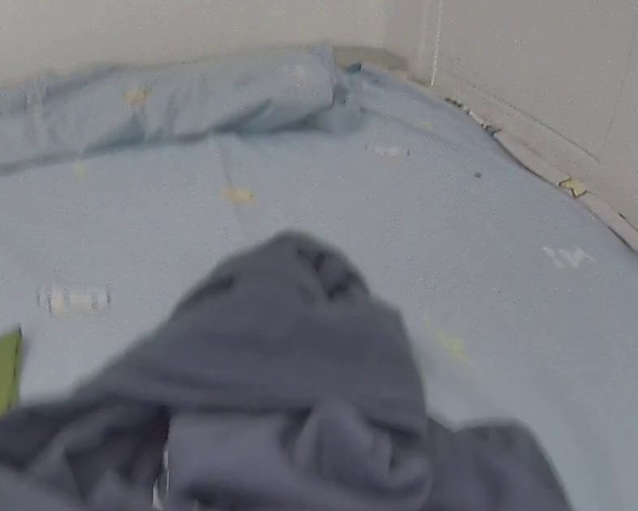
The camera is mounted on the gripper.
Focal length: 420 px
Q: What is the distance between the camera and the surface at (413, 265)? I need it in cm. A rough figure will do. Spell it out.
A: thirty-three centimetres
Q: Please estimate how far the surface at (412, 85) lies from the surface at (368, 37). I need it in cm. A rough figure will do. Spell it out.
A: seventy-seven centimetres
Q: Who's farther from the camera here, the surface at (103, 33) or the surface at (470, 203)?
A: the surface at (103, 33)
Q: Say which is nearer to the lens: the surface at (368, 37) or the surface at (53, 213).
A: the surface at (53, 213)
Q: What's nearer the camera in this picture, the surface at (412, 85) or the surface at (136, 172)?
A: the surface at (136, 172)
